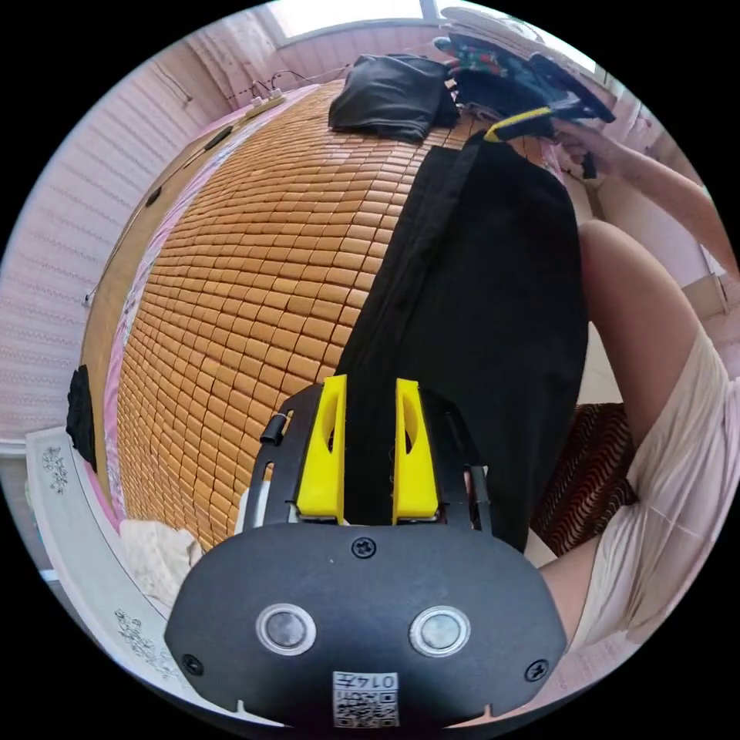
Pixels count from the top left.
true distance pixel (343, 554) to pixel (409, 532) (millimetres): 18
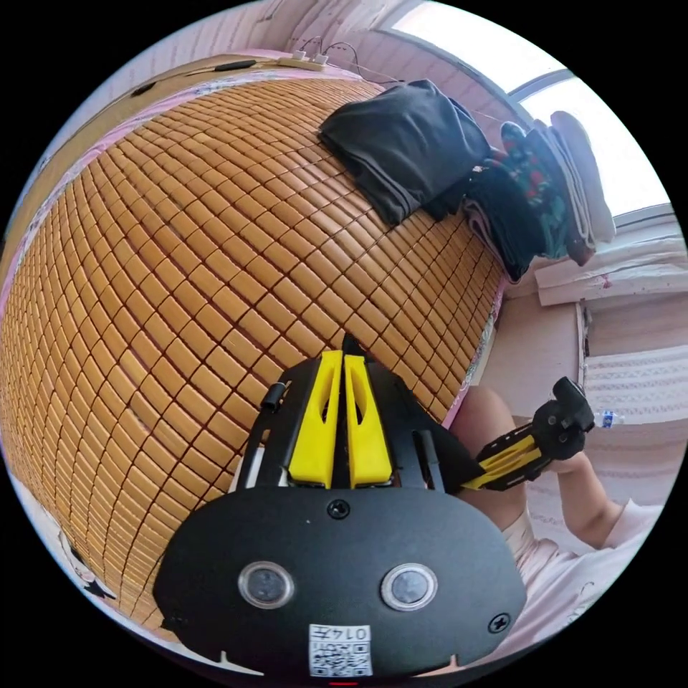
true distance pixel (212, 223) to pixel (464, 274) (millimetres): 381
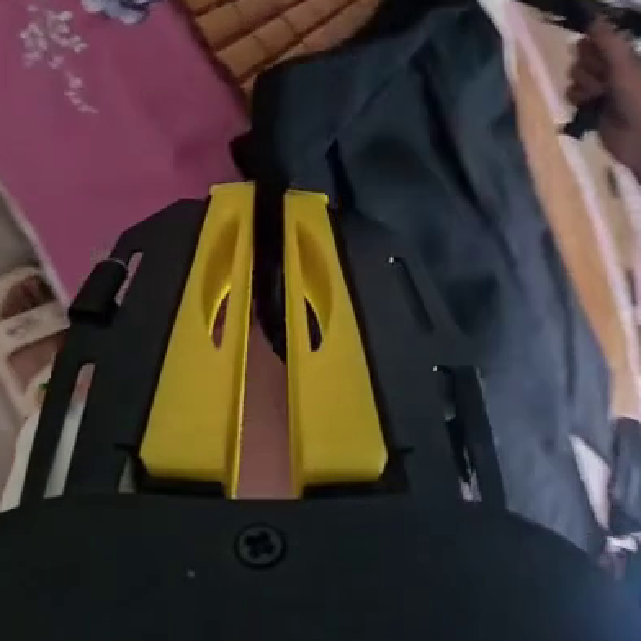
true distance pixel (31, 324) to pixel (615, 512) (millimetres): 1223
